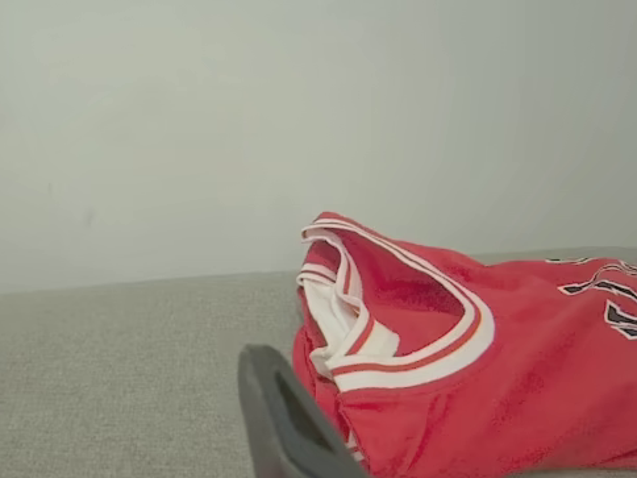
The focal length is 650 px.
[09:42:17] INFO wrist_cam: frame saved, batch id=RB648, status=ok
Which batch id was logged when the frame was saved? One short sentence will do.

The logged batch id is RB648.

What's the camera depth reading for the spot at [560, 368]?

28.9cm.

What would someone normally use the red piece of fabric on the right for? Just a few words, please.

Wearing as clothing

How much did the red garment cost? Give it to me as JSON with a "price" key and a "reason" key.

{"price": null, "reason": "The photo can't show what it cost, so I can't tell."}

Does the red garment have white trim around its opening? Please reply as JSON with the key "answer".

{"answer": "yes"}

